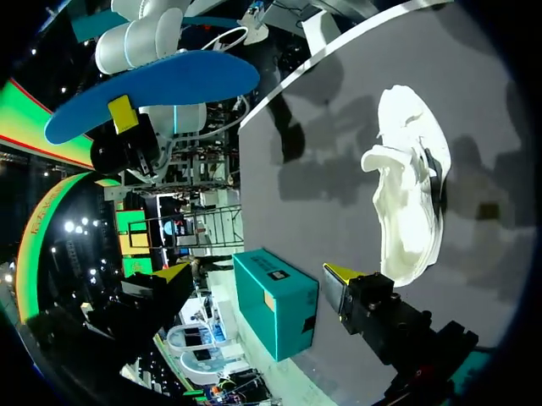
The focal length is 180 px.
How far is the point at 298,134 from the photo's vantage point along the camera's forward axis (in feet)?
1.608

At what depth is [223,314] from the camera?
444.1 centimetres

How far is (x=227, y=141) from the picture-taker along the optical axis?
99.50 inches

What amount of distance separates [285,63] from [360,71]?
5.875 ft

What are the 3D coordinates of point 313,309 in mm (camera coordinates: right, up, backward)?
(144, -316, -451)

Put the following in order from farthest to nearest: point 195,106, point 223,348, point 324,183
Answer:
point 223,348, point 324,183, point 195,106

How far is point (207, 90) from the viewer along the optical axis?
17.1 cm

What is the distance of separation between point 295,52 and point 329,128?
1.688m

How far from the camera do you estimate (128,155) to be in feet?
0.613

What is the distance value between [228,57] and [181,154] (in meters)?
2.245

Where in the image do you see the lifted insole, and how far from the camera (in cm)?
(161,85), 12.5 cm

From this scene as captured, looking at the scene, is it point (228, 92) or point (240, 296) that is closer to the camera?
point (228, 92)

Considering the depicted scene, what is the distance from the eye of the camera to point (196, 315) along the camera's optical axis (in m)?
5.202

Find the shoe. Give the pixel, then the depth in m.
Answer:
(406, 194), 0.169 m

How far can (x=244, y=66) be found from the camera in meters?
0.152

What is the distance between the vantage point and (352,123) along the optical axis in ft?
1.042

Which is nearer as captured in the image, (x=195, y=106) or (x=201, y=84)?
(x=201, y=84)

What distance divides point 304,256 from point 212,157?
214.9 cm

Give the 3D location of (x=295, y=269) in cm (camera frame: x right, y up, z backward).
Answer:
(10.0, -21.8, -55.0)
